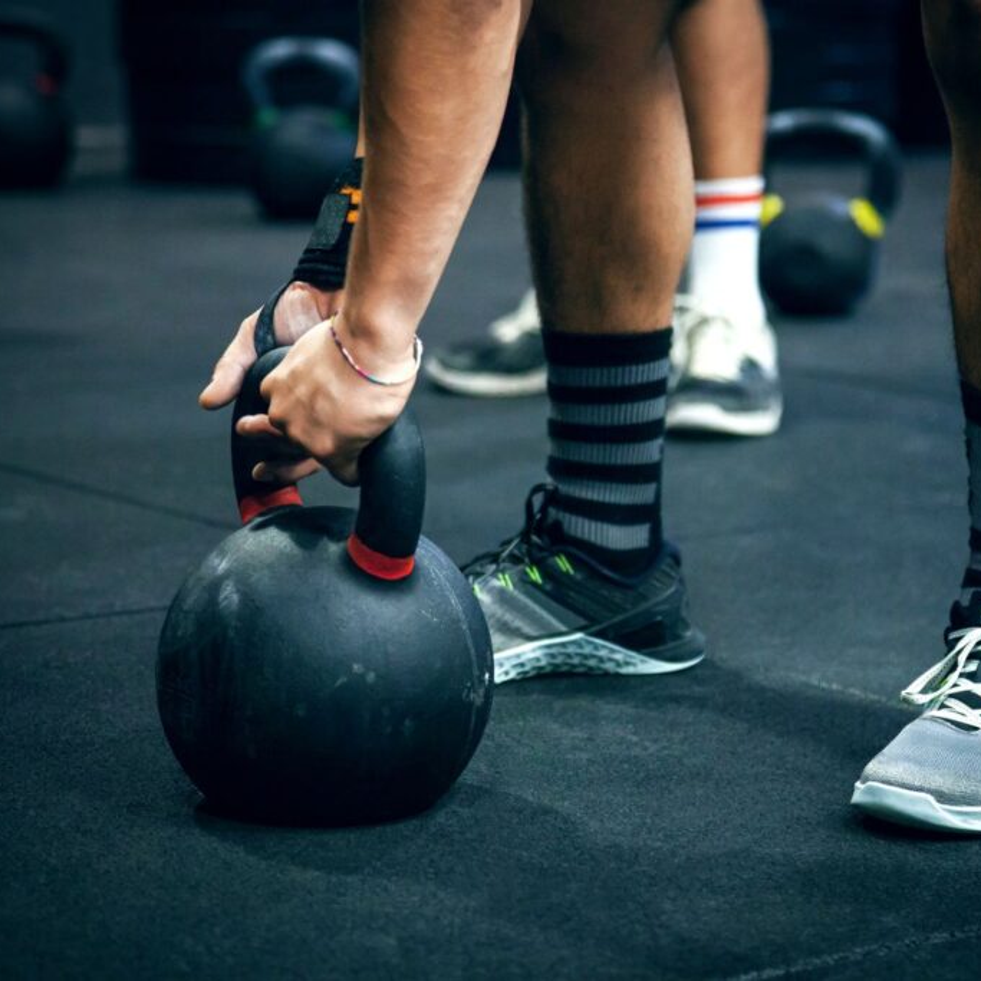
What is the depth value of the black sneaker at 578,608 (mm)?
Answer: 2039 millimeters
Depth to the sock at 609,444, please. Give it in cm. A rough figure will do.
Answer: 205 centimeters
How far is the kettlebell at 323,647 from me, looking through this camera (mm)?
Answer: 1696 millimeters
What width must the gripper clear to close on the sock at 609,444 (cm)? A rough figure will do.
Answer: 8 centimeters
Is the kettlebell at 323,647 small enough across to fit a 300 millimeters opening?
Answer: yes
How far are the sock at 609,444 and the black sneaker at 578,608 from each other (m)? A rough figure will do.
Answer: 0.12 meters
